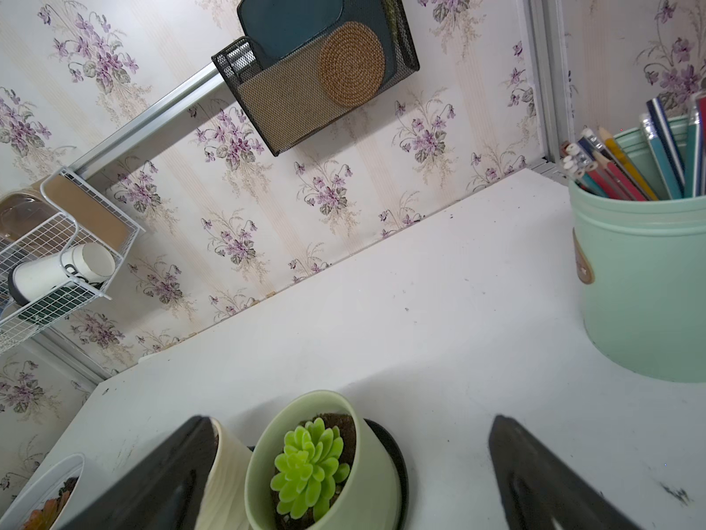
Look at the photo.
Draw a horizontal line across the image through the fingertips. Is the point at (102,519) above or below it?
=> Below.
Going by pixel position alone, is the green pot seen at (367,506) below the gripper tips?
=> Yes.
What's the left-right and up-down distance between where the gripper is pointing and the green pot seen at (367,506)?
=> Right 14 mm, then down 147 mm.
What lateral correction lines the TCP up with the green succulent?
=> Left 28 mm.
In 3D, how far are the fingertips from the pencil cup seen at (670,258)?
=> Around 224 mm.
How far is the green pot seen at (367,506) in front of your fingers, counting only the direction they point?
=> Around 53 mm.
